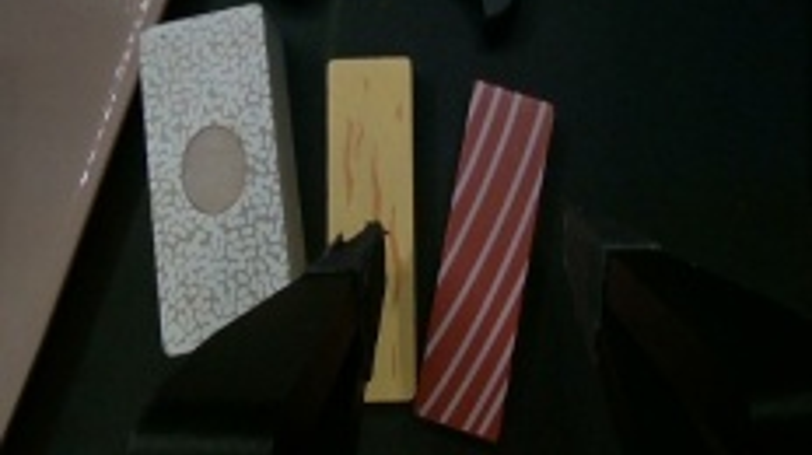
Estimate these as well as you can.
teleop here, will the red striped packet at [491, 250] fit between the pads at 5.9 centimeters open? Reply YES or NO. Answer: YES.
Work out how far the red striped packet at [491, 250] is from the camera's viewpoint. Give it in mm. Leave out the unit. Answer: 170
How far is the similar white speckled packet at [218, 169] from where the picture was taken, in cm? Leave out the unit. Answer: 16.4
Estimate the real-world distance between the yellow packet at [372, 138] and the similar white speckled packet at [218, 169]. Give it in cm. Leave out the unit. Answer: 4.6
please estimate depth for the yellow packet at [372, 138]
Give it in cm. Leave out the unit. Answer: 17.1
